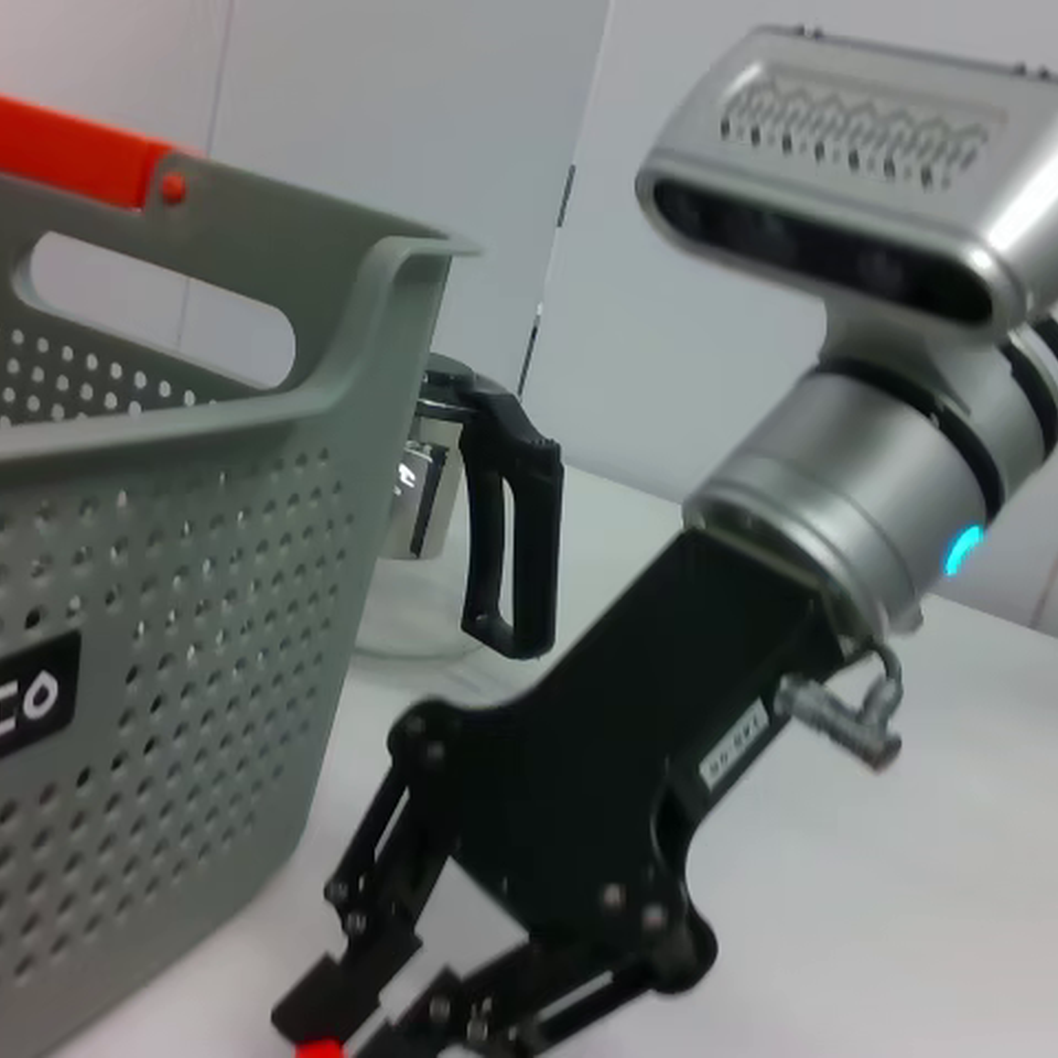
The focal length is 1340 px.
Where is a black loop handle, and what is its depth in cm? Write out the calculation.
Pixel: (501, 446)
Endpoints: (512, 395), (512, 657)
Span in the image = 657 - 395 = 262 px
Real span: about 10.9 cm
Distance from the camera = focal length * real span / span in the image = 1340 * 10.9 / 262 = 55.7 cm
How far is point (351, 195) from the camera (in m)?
0.729
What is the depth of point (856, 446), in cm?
30.2
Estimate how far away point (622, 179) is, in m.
0.933
